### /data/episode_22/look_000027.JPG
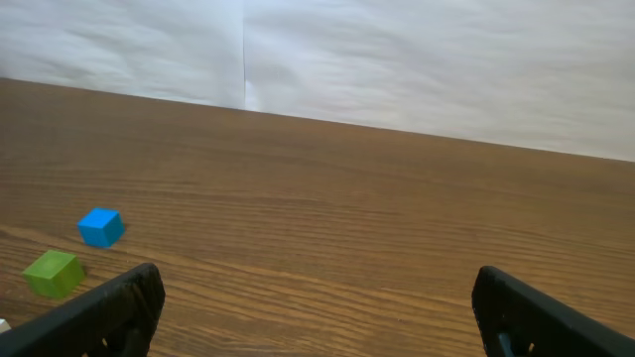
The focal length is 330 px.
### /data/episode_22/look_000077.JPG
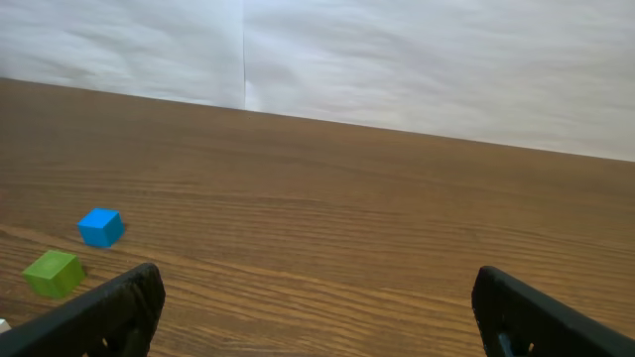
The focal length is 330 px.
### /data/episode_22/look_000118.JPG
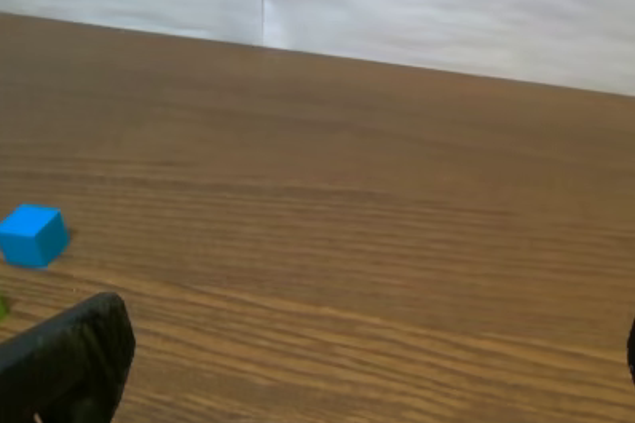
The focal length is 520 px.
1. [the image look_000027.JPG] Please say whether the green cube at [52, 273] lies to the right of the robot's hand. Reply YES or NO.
NO.
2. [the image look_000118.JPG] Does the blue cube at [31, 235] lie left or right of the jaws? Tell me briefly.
I'm going with left.
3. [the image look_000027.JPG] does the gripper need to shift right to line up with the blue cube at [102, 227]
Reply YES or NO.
NO.
